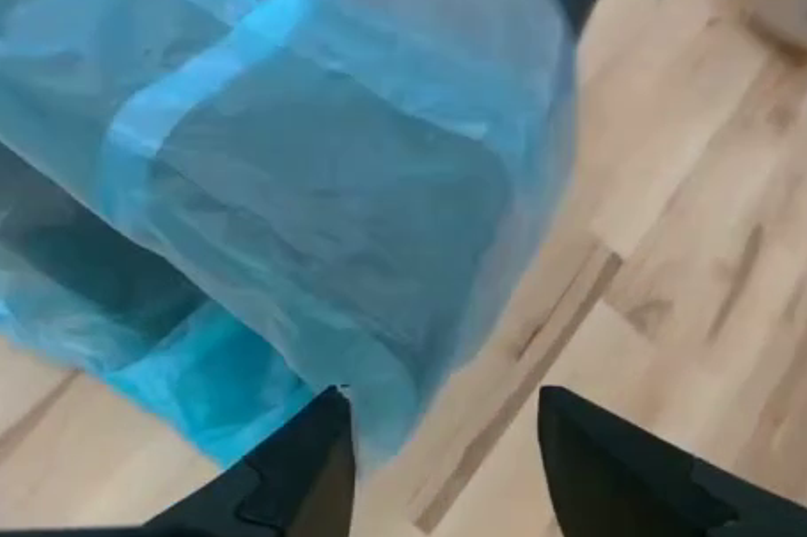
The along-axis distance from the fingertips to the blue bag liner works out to 1.0 cm.
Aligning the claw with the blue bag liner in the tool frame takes 4.4 cm to the left and 4.2 cm up.
